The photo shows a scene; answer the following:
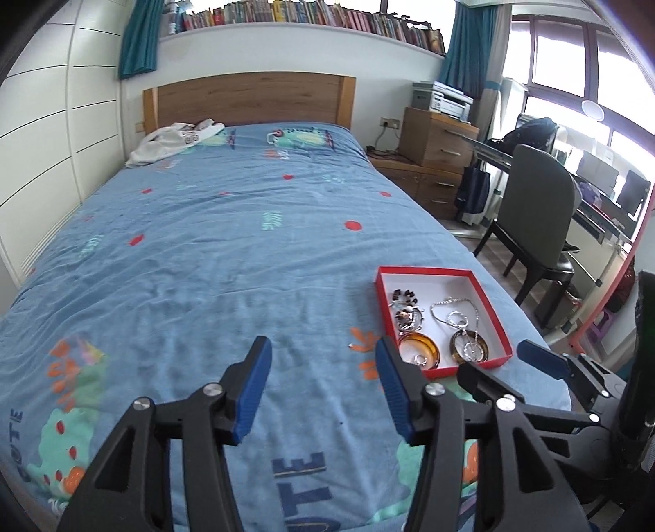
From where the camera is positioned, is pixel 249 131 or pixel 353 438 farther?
pixel 249 131

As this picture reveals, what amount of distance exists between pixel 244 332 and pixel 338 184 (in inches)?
26.12

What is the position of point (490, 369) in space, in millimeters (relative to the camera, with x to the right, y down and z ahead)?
(265, 149, 317)

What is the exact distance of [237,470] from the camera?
0.673ft

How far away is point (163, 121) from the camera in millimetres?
1281

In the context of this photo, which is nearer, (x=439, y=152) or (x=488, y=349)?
(x=488, y=349)

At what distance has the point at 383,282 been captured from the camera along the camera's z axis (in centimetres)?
40.8

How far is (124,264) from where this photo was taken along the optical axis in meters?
0.41

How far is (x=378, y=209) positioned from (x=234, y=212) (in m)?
0.41

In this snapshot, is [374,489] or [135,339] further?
[135,339]

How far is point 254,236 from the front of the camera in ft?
1.75

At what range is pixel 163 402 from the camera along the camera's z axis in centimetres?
24.8

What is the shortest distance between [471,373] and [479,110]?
2.18 m

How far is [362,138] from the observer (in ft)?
5.75

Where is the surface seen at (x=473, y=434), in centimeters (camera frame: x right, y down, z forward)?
(5.6, 6.0, 6.8)

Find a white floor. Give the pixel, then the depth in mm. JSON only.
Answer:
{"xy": [426, 282], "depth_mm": 459}

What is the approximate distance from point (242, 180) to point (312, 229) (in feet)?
1.33

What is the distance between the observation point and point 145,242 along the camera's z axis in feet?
1.56
